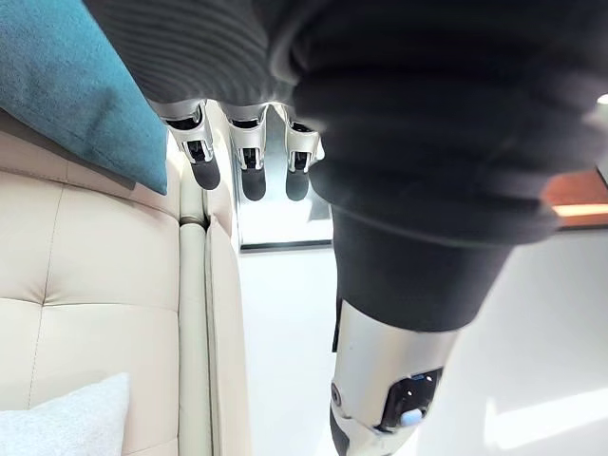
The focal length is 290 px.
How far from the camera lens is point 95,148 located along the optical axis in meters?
0.44

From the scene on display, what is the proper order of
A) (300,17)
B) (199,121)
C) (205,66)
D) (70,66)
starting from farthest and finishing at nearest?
(70,66) > (199,121) > (205,66) > (300,17)

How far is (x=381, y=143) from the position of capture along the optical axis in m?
0.05

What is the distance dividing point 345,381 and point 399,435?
0.082 feet

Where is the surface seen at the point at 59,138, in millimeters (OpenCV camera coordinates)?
(-355, -139, 404)

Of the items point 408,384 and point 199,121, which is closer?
point 408,384

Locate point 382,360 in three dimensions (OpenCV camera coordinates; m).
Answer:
(0.020, 0.035, 0.081)

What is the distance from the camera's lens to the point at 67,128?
15.74 inches

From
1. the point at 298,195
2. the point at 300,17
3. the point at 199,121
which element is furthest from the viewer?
the point at 298,195

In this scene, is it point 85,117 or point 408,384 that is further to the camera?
point 85,117

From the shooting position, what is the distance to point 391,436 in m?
0.10

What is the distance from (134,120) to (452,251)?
0.53 m

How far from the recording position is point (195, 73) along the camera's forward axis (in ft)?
0.25

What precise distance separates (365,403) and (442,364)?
0.096 feet

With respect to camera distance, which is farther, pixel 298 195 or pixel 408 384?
pixel 298 195

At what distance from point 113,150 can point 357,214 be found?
52.6 centimetres

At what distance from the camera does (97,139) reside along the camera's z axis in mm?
432

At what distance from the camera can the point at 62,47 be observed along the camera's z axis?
33.0cm

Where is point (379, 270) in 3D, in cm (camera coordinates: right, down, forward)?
(1.6, 0.8, 6.6)

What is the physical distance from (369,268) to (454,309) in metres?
0.02

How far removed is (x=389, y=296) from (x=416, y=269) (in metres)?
0.01

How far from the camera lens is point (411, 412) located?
3.53 inches

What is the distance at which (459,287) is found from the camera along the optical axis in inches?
2.39
